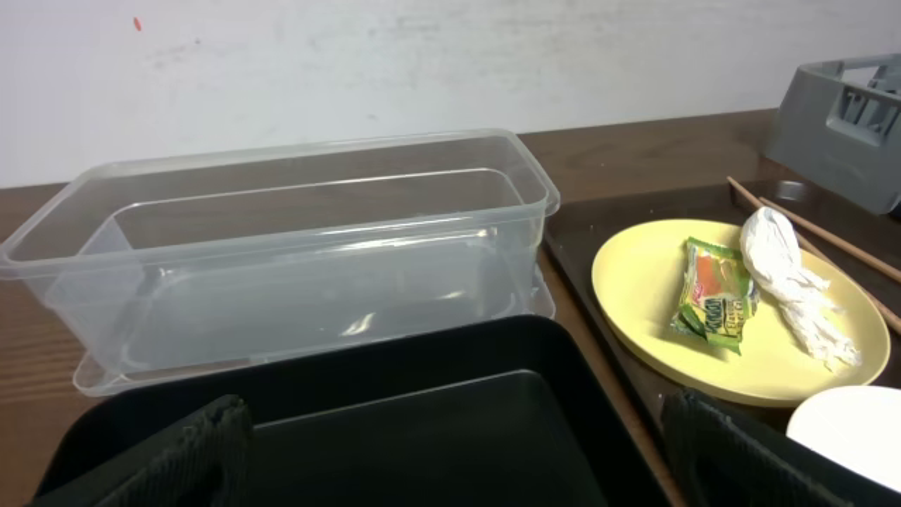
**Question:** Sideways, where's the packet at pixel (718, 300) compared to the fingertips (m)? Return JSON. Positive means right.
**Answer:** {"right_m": 0.186}

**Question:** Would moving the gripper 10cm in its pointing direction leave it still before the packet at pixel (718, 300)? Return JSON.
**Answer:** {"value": true}

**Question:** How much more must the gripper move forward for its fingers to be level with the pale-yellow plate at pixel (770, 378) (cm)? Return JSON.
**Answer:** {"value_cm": 14.9}

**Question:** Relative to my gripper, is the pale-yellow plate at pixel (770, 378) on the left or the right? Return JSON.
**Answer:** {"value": "right"}

